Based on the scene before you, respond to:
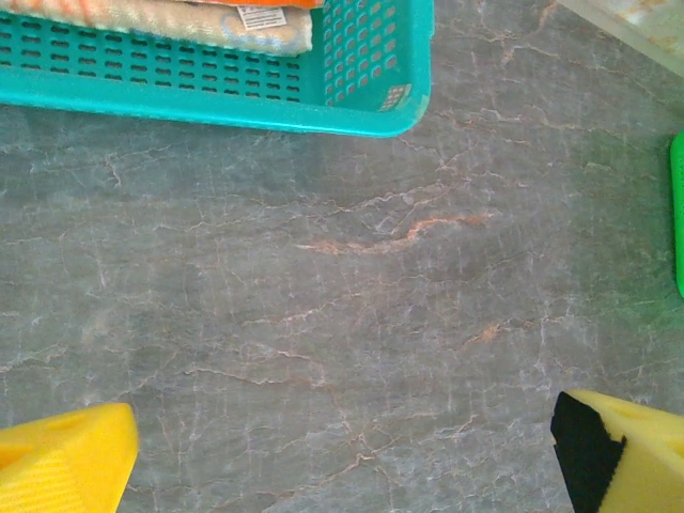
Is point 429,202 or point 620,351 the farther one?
point 620,351

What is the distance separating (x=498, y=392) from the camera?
1.202 feet

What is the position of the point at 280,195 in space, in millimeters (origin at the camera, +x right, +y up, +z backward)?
(-42, 46, -311)

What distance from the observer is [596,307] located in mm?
413

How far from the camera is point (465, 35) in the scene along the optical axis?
14.94 inches

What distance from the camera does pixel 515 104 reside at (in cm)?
39.4

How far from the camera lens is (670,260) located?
1.493ft

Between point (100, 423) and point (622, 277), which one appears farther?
point (622, 277)

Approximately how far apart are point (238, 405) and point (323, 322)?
0.273 feet

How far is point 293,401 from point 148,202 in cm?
17.2

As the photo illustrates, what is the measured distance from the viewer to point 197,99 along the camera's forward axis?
0.630ft

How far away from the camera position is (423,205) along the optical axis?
0.353 metres

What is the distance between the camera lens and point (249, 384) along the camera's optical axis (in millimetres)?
295

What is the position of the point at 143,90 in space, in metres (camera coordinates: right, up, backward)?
(-0.085, 0.074, -0.184)

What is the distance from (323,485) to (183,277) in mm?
183

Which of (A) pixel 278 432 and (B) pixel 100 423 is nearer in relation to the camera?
(B) pixel 100 423

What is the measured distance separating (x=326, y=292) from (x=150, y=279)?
12.3cm

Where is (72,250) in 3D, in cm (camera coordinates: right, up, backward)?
(-16.7, 0.4, -26.3)

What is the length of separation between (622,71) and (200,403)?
1.729ft

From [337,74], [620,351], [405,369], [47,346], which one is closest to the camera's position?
[47,346]

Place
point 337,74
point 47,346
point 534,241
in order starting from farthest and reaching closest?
point 534,241
point 337,74
point 47,346

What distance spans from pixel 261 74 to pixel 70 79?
0.156 meters

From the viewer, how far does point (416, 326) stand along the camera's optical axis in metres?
0.343
